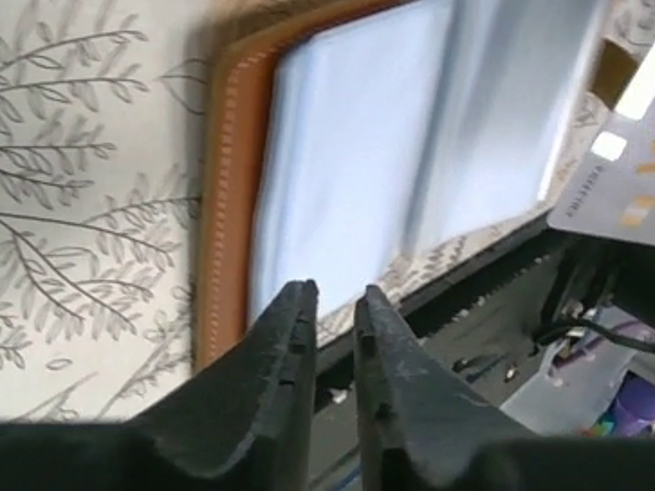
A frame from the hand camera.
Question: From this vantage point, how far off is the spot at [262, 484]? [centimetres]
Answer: I'd estimate 7 cm.

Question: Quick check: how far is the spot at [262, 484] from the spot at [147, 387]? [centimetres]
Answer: Just about 13 cm.

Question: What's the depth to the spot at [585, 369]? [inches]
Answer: Estimated at 26 in.

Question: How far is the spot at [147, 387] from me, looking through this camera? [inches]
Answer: It's roughly 8 in from the lens.

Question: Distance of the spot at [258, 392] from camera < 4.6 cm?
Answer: no

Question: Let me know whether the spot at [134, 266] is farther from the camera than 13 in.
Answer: no

